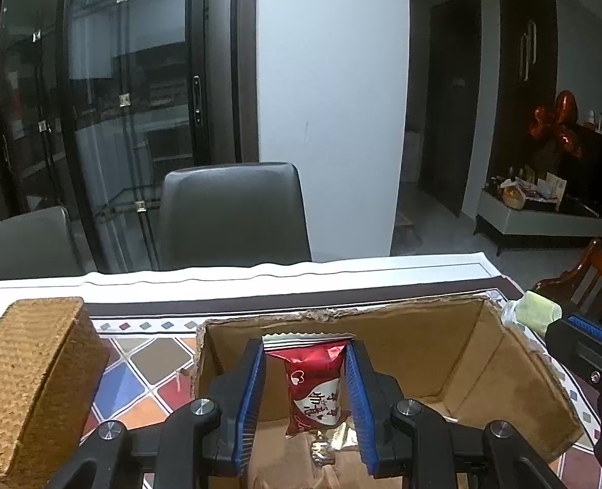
Hey, which is nearer the camera, the spot at 126,32 or the spot at 419,364? the spot at 419,364
What's nearer the camera in this picture, the spot at 384,276 or the spot at 403,171? the spot at 384,276
please estimate depth for the spot at 62,434 ~8.2 in
Depth reading at the spot at 276,417? ~10.7 in
Q: distance between the spot at 273,138 and the spot at 403,171? ~99.5 in
What's the distance from my viewpoint to the spot at 273,138? ~45.9 in
Quick check: how far is the spot at 384,276 from the spot at 126,32? ~54.5 in
